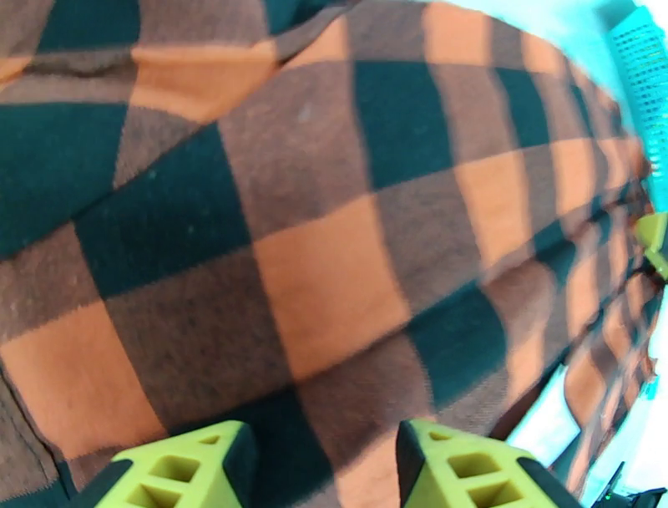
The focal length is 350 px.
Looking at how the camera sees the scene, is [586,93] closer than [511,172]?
No

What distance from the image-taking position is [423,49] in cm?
11.4

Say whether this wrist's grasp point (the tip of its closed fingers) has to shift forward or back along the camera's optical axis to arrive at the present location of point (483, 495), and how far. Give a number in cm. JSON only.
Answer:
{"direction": "back", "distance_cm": 3.3}

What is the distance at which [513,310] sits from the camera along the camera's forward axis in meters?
0.133

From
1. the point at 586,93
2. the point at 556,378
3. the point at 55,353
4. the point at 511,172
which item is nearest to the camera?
the point at 55,353

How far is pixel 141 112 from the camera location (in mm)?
77

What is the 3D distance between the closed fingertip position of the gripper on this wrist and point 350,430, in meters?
0.015

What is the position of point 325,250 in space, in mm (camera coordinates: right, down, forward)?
(0, -3, 99)

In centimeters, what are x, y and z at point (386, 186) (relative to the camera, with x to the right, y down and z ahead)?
(1.9, -2.3, 10.8)

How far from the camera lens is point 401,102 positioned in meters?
0.109

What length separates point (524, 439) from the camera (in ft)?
0.471

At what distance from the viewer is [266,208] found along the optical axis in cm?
9.2

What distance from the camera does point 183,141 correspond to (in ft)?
0.270

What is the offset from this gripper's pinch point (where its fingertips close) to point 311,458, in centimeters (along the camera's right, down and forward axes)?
(-0.6, 1.3, 0.7)

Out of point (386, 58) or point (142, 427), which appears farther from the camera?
point (386, 58)

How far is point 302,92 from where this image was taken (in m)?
0.095

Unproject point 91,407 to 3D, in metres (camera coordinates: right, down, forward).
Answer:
(-0.063, 0.039, 0.072)

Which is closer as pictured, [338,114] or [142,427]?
[142,427]

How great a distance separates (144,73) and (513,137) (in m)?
0.149

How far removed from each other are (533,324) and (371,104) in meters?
0.121

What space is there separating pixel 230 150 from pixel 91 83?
0.156 feet

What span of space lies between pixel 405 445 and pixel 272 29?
4.97 inches

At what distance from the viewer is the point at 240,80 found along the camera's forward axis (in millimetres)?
87

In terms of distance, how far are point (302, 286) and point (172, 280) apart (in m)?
0.035

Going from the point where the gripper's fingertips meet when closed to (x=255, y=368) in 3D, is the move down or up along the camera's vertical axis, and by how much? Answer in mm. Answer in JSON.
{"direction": "up", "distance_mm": 19}

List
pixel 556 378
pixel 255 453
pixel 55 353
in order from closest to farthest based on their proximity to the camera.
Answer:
pixel 55 353
pixel 255 453
pixel 556 378

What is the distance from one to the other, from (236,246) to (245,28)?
0.218ft
